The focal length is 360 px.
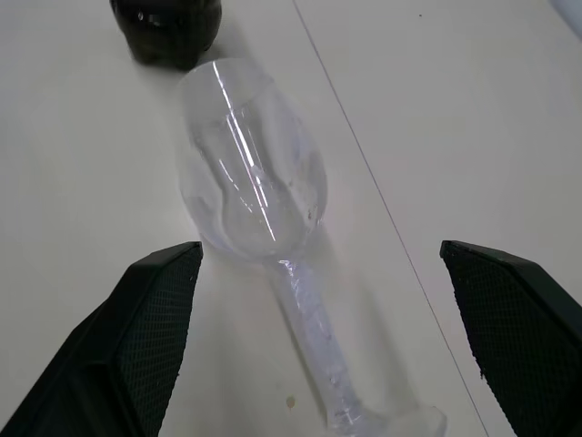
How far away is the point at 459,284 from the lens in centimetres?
9.4

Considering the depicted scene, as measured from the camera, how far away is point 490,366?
0.262 feet

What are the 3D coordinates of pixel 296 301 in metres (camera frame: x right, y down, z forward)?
(0.010, 0.047, 0.211)

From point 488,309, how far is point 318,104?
0.793 feet

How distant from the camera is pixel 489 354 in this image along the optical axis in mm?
80

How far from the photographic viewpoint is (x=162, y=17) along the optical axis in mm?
226

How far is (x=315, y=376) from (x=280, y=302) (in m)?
0.043

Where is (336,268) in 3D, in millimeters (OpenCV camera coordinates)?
(36, 30, 229)

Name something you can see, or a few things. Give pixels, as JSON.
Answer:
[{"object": "clear stemmed wine glass", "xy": [254, 173]}]

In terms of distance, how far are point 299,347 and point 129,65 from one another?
223 millimetres

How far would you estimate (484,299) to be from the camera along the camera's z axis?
82mm

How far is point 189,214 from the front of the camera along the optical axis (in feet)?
0.711

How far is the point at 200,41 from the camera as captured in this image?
0.246 metres

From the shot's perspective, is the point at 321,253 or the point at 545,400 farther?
the point at 321,253

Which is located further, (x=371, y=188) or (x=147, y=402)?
(x=371, y=188)

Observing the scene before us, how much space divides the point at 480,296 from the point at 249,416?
5.37 inches

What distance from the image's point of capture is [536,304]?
6.6cm

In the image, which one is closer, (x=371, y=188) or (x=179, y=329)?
(x=179, y=329)
